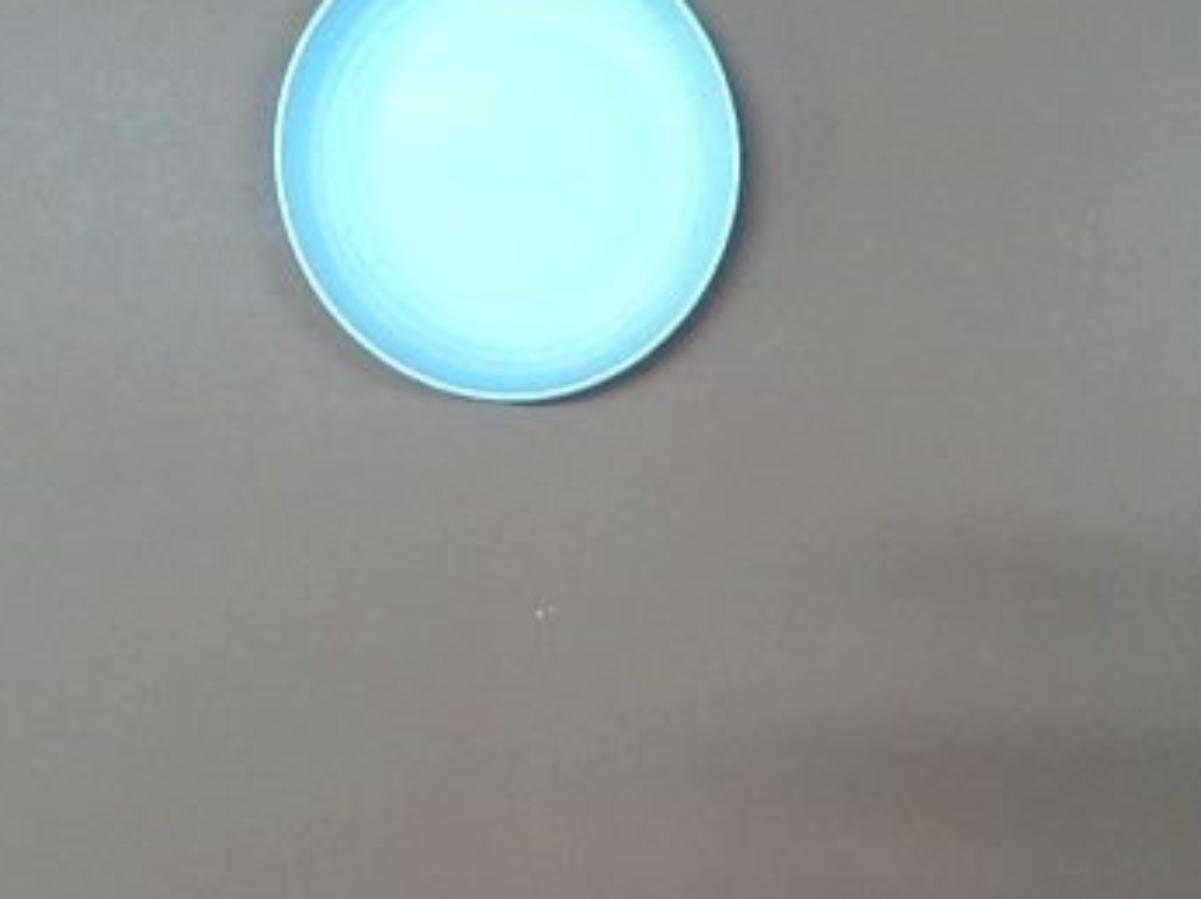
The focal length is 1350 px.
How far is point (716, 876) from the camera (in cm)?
66.7
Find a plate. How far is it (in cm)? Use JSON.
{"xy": [505, 112], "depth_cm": 58.4}
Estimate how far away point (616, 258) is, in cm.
59.5
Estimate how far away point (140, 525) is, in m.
0.631
